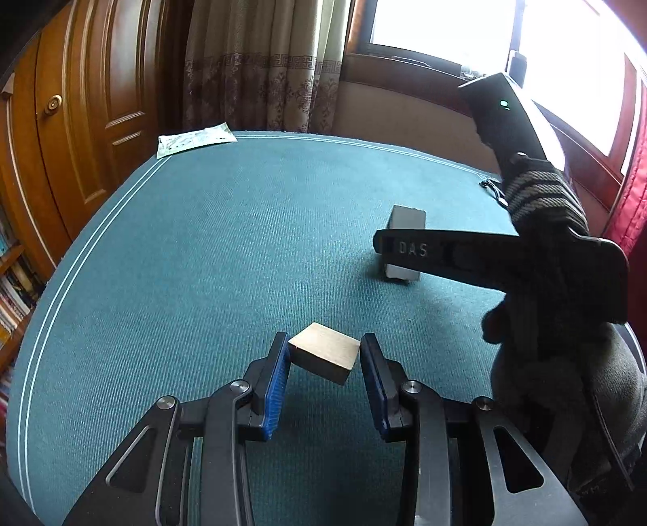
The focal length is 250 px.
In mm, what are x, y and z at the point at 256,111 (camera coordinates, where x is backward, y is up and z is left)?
(-723, 572, 235)

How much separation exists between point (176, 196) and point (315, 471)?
0.286m

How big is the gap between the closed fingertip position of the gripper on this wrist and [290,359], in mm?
26

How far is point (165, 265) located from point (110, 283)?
0.056 metres

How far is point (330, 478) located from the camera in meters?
0.094

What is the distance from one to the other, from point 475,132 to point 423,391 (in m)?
0.786

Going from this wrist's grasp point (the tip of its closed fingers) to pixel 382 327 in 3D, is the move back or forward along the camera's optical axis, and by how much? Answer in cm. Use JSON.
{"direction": "forward", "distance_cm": 3.3}

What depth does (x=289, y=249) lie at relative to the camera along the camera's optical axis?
0.668 ft

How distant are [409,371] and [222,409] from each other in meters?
0.117

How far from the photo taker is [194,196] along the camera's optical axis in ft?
0.794

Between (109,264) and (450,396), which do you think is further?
(109,264)

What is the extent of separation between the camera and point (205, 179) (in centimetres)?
27.0

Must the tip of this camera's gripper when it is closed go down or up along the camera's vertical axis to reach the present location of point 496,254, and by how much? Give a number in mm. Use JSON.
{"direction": "up", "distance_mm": 41}

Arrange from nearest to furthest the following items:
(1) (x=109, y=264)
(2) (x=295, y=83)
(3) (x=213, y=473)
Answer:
1. (3) (x=213, y=473)
2. (1) (x=109, y=264)
3. (2) (x=295, y=83)

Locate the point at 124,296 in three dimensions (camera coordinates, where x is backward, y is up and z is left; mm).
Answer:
(-145, -18, 152)

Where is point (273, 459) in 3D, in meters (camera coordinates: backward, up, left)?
(-0.098, -0.094, 0.025)

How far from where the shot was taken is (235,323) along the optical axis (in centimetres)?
15.0

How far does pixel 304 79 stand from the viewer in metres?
0.599

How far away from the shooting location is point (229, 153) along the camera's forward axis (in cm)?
33.1

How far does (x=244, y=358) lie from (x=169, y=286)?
83mm

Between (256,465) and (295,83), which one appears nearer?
(256,465)

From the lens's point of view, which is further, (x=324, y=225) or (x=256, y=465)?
(x=324, y=225)

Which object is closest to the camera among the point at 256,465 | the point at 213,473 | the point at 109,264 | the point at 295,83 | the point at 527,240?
the point at 213,473

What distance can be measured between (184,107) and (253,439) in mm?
1052

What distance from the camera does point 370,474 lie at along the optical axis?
97mm

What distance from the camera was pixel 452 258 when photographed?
0.085 m

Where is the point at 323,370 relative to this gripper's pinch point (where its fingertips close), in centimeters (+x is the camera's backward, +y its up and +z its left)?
(3.0, -0.6, 0.0)
